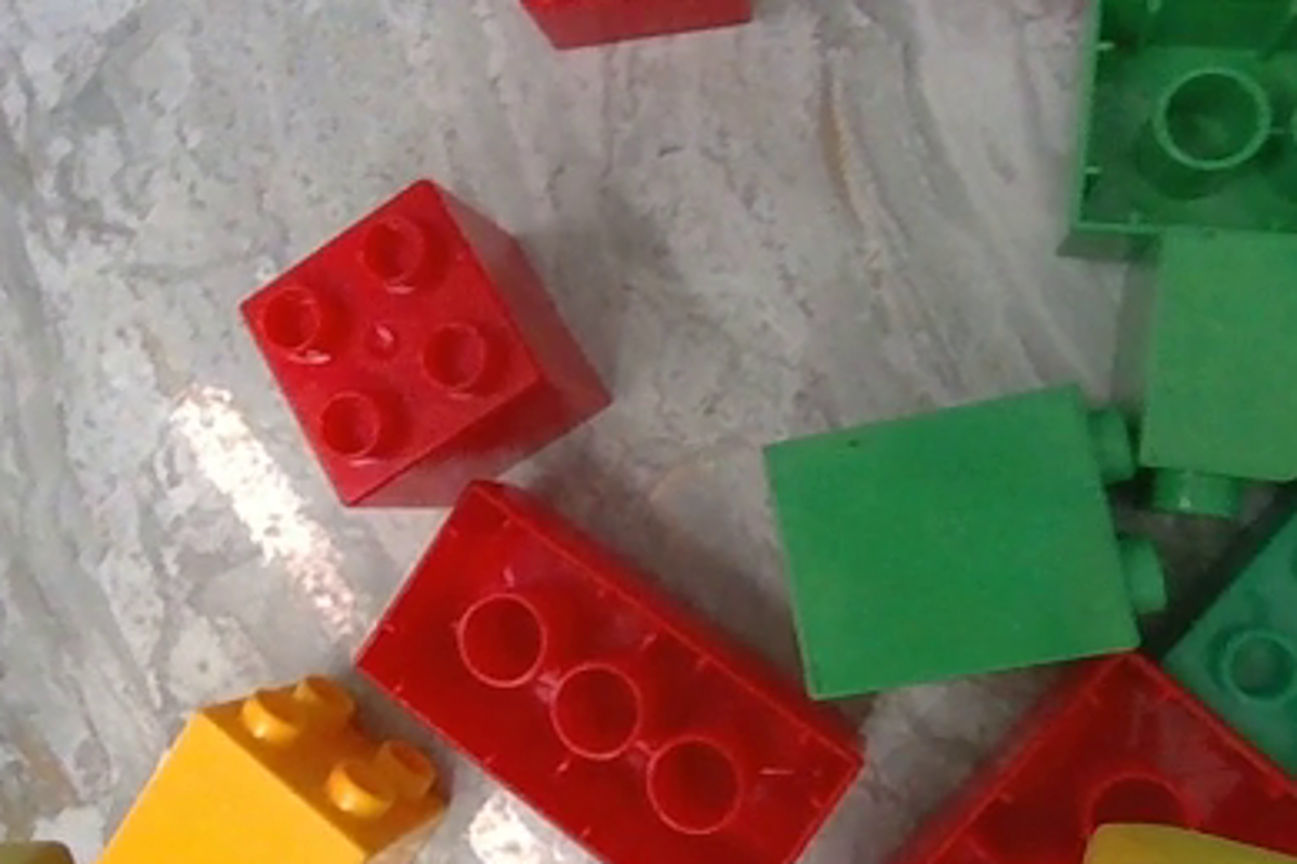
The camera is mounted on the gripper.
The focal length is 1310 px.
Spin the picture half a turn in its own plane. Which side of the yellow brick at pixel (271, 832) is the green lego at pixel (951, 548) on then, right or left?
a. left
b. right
a
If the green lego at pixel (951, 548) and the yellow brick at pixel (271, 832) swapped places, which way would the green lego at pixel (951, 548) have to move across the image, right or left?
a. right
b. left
b
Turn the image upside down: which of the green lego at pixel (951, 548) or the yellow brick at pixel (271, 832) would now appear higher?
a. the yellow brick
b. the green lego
a
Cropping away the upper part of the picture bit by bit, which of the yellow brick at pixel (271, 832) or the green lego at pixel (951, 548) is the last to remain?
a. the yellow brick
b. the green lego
a
